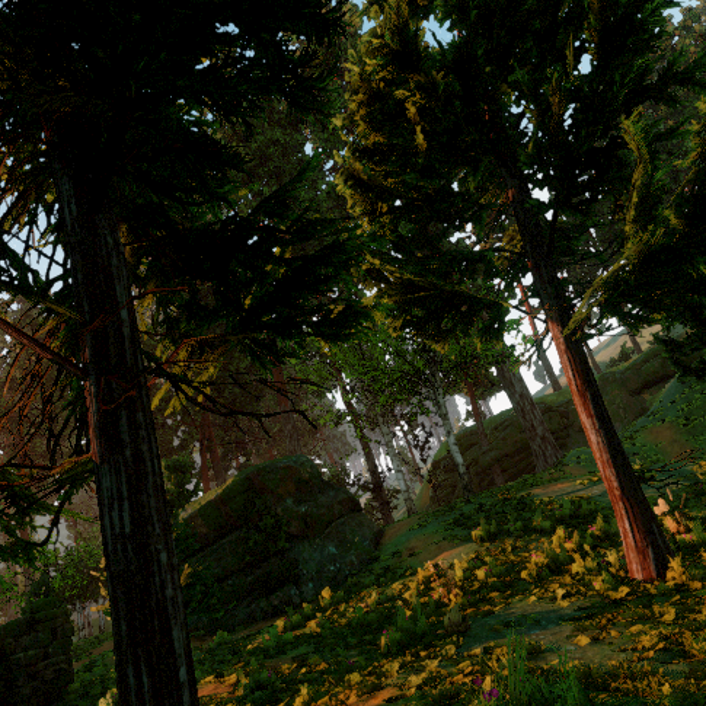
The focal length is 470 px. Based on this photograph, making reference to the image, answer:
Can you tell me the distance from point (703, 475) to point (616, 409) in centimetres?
2963

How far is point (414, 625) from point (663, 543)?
12.3 ft

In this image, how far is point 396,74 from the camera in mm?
7718

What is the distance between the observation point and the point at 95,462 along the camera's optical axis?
4.51 feet

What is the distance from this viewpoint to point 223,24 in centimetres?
152

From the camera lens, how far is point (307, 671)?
22.4 ft

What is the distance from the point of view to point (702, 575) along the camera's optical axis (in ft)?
19.2

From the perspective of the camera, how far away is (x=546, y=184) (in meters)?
7.60

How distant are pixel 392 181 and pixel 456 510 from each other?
11832mm

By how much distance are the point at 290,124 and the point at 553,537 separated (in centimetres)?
3727

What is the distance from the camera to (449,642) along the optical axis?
513 cm

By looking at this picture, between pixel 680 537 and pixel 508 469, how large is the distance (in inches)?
1337

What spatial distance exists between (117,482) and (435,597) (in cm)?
844

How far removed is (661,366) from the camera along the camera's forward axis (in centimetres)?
3703

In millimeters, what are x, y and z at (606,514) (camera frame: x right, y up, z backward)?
(6494, -4184, -11605)

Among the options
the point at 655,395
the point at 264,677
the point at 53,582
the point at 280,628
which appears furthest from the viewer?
the point at 655,395

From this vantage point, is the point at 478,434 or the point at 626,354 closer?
the point at 478,434

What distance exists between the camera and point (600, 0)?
5979 millimetres

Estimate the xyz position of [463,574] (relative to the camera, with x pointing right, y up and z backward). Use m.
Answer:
(2.36, -4.77, -9.61)

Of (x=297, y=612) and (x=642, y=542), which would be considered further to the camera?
(x=297, y=612)

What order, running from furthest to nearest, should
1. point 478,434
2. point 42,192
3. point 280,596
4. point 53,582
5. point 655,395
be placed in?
point 478,434
point 655,395
point 53,582
point 280,596
point 42,192

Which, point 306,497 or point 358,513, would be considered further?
point 358,513

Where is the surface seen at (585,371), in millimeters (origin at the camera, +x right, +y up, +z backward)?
(3800, -341, -7574)
